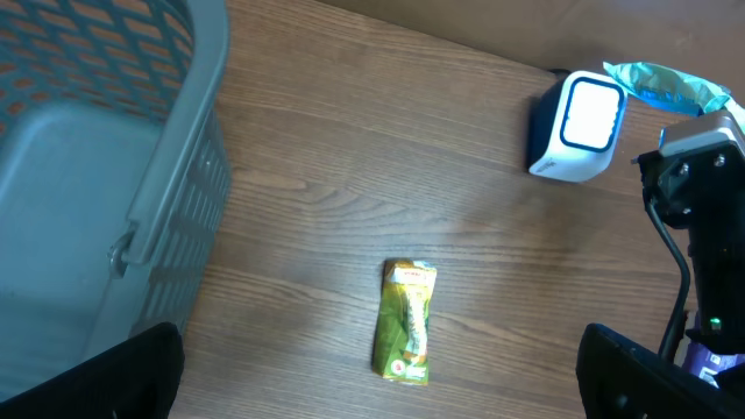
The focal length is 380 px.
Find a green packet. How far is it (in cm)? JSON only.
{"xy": [399, 359], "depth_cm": 41.4}
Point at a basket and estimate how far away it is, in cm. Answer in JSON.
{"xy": [114, 170], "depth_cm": 42.7}
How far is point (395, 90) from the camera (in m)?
0.512
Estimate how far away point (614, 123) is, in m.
0.468
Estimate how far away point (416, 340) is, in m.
0.411
